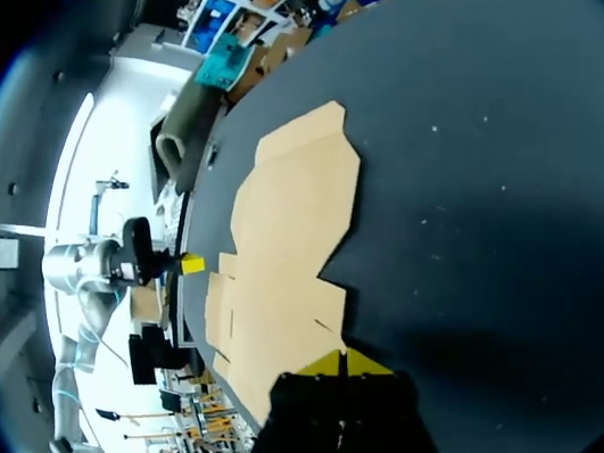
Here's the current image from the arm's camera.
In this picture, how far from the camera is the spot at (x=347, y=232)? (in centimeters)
About 18.7 cm.
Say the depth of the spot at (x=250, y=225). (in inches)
Its depth is about 13.3 in.
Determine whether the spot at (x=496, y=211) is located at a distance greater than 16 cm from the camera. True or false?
false
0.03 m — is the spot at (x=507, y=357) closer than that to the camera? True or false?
false
